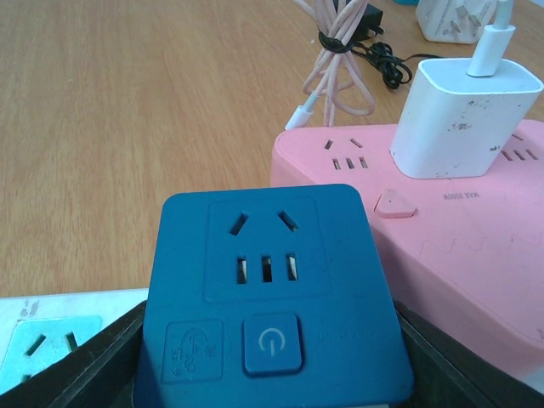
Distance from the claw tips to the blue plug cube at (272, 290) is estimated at 1.9 cm.
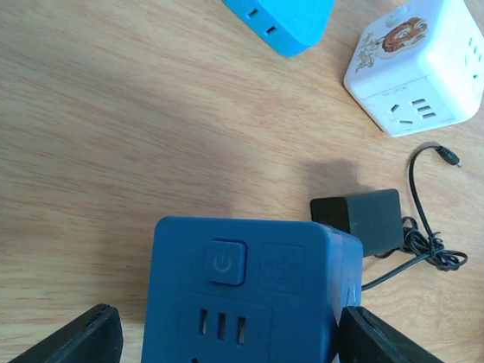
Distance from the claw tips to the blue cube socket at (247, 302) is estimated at 1.4 cm.
